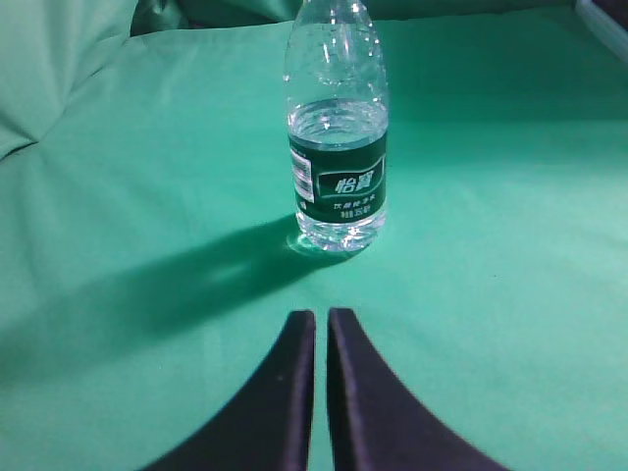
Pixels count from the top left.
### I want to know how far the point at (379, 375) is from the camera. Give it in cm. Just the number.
8.7

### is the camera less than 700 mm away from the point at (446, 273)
yep

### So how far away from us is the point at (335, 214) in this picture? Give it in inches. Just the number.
11.4

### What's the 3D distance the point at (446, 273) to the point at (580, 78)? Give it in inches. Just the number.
12.4

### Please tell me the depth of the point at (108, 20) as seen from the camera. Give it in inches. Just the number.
22.3

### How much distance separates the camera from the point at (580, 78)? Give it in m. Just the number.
0.484

